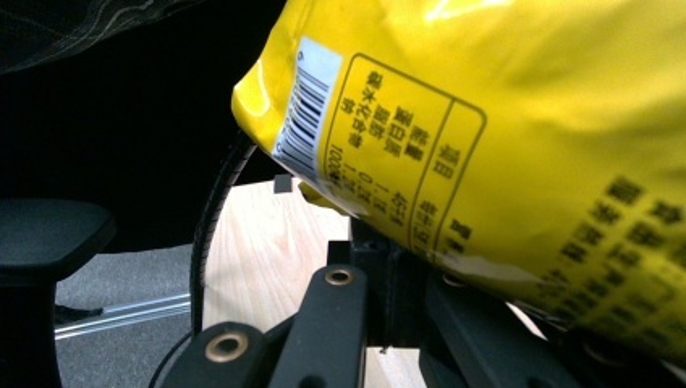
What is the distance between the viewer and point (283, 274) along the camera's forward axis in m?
0.29

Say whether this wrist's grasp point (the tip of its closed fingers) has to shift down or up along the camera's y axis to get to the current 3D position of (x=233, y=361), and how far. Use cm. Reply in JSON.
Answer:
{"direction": "down", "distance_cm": 1.7}

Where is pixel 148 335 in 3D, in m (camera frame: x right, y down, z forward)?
(-0.570, 0.413, 1.026)

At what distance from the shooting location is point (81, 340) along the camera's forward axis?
1.01 meters

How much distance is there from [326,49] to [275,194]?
36.2 cm

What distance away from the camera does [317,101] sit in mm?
66

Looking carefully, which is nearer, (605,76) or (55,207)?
(605,76)

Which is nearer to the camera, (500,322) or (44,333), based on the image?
(500,322)

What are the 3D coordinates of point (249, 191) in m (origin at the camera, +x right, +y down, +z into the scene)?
(-0.111, -0.005, 0.427)

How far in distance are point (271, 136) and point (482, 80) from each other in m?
0.04

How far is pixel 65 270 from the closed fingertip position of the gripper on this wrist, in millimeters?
259

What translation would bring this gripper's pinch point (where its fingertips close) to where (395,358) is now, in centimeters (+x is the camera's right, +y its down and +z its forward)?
(2.5, 9.4, 10.8)

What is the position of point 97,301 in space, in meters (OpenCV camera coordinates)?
(-0.801, 0.349, 1.145)

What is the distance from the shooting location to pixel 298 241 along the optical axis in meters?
0.33

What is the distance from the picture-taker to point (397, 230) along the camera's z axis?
0.07 m

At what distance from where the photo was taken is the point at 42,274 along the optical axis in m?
0.25

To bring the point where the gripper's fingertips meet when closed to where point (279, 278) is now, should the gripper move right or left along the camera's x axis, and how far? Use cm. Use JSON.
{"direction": "left", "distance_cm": 6.0}

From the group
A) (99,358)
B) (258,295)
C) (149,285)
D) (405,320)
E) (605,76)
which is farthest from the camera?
(149,285)

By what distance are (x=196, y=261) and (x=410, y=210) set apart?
0.26 meters

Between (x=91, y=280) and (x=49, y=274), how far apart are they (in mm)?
1223

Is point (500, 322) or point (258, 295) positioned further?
point (258, 295)

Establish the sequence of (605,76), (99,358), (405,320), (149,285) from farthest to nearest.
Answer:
(149,285), (99,358), (405,320), (605,76)

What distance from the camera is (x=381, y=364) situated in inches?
8.55

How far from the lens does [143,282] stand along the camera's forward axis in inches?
48.06

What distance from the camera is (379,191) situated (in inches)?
2.58

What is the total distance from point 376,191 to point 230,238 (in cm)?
30.2

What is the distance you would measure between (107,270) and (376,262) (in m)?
1.50
